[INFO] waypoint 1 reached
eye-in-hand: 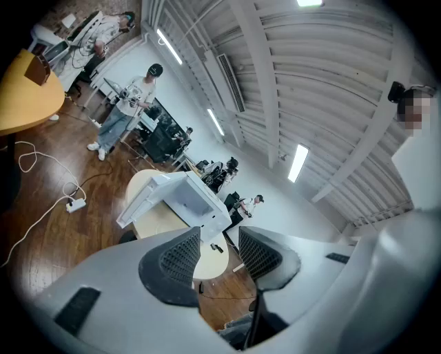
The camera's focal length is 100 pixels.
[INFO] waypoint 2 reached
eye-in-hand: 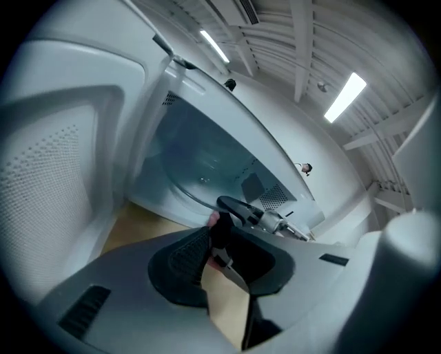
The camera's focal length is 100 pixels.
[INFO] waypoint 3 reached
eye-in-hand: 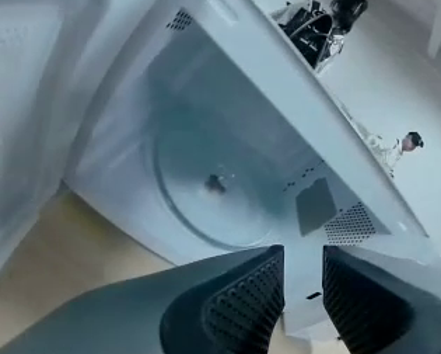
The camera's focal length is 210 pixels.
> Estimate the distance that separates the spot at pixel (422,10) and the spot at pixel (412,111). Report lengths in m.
1.49 m
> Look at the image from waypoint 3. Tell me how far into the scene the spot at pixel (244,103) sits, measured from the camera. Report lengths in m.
0.40 m
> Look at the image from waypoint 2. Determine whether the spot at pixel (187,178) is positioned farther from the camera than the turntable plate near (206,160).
no
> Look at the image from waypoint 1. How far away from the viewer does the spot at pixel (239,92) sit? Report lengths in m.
1.97 m
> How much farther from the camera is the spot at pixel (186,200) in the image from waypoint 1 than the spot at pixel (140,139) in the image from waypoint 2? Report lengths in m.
0.73 m
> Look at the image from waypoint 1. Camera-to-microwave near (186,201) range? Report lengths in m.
0.83 m
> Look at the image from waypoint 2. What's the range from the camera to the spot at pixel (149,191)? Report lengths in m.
0.19 m
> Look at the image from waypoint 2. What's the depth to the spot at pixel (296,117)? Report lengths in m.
2.12 m
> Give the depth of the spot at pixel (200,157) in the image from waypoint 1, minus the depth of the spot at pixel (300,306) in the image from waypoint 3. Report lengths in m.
4.58 m
